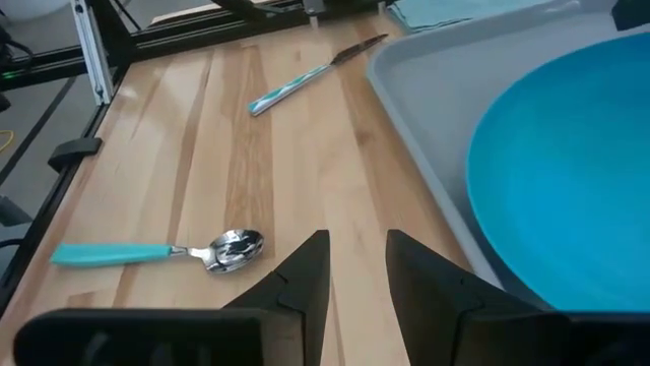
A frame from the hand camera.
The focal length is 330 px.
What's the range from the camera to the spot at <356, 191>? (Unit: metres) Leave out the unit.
0.302

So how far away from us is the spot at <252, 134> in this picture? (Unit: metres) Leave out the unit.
0.376

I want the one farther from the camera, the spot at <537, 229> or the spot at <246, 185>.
spot at <246, 185>

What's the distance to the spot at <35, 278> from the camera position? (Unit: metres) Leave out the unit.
0.297

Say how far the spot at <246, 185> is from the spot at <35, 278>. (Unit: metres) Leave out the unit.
0.205

